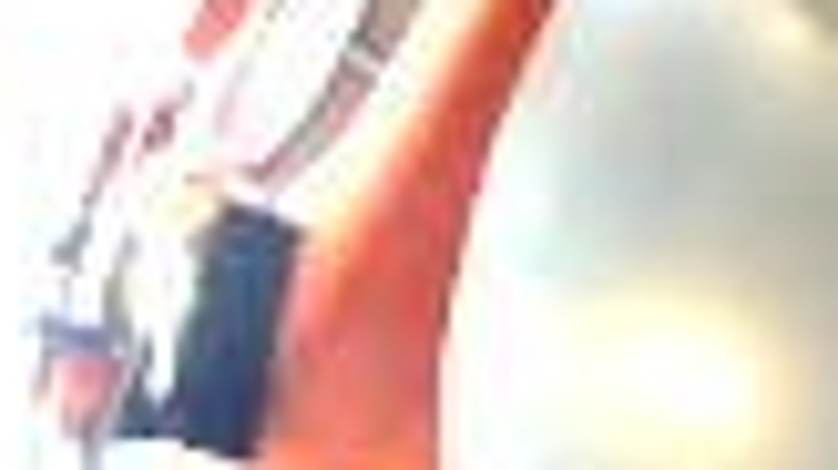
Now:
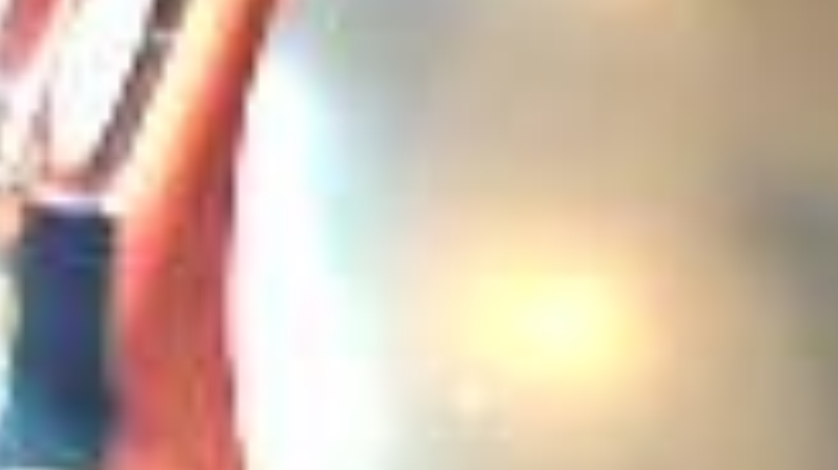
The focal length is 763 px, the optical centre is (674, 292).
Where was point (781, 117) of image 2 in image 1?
out of view
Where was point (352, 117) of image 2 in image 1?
[589, 208]
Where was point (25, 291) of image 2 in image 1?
[208, 279]
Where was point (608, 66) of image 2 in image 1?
[831, 209]
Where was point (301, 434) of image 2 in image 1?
out of view
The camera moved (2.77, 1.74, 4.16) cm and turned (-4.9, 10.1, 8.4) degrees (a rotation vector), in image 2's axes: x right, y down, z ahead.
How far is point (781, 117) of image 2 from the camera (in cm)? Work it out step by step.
Same point in image 1: out of view, so can't triangulate
Estimated depth ≈ 24.1 cm
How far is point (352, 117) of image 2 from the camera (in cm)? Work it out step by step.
Same point in image 1: (589, 208)
Lens distortion: too large to triangulate
Estimated depth ≈ 38.2 cm
